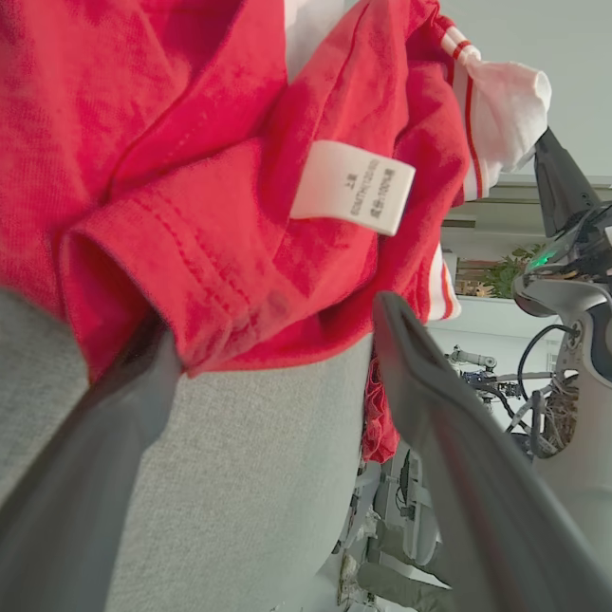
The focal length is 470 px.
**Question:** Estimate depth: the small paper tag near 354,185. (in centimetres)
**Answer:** I'd estimate 11.9 centimetres.

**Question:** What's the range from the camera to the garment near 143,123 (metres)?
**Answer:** Depth: 0.088 metres.

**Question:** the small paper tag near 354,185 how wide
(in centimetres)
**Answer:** About 1.9 centimetres, judging by the image.

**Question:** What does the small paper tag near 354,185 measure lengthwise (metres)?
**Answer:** My estimate is 0.027 metres.

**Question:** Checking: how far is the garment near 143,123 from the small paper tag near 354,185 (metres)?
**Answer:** It's about 0.056 metres.

